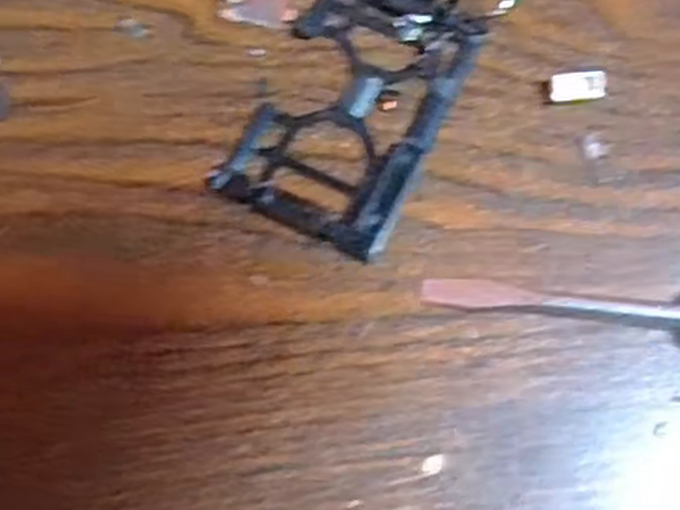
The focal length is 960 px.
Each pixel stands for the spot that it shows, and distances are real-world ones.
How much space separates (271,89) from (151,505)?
0.094 metres

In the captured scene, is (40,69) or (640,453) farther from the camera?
(40,69)

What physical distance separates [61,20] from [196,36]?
32 millimetres

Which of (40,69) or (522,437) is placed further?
(40,69)

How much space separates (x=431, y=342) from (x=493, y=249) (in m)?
0.024

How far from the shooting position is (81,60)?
22.4 centimetres

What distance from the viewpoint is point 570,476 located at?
7.83 inches

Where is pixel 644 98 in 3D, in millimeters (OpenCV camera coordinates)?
(70, -36, 213)

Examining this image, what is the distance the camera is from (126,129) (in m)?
0.220

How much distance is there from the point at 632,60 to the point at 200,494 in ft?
0.445

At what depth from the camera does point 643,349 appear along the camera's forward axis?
202mm

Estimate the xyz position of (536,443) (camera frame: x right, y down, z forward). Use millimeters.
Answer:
(41, 39, 200)

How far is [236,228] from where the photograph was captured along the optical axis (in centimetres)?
21.4

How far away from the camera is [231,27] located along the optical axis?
0.732 ft

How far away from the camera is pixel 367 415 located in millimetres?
205

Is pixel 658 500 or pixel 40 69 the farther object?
pixel 40 69

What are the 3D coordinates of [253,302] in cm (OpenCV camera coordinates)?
(-1.9, 1.0, 21.1)

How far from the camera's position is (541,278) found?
0.677 ft

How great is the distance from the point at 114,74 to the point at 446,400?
106 millimetres

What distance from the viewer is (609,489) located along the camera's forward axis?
0.198 meters

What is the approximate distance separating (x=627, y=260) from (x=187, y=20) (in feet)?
0.377
